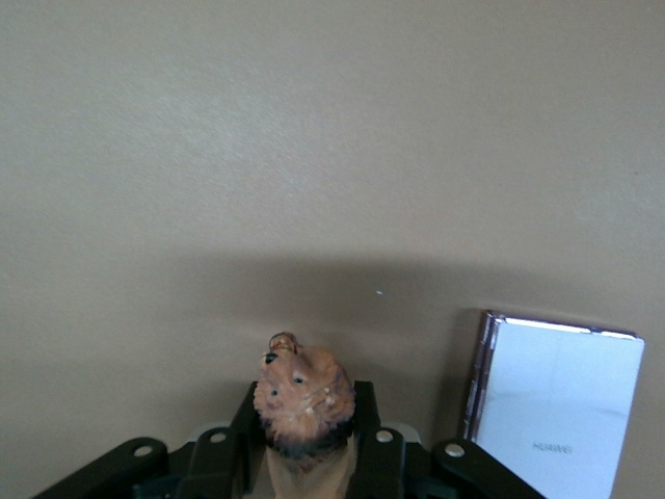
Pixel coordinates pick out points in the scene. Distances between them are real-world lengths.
Q1. need distance the spot at pixel 618,468 to the spot at pixel 569,25
A rough figure will do.
A1. Approximately 22 cm

Q2. What is the depth value of the spot at pixel 472,304? A rough figure will do.
A2. Approximately 19 cm

Q3. Next, the distance between the spot at pixel 190,346 and the spot at pixel 472,304. A rough figure will do.
A3. Approximately 13 cm

Q4. What's the length of the vector from the spot at pixel 249,119 to the spot at pixel 645,458? A rough figure will do.
A4. Approximately 25 cm

Q5. How much distance separates the camera from the spot at pixel 405,464? A rough figure will do.
A5. Approximately 11 cm

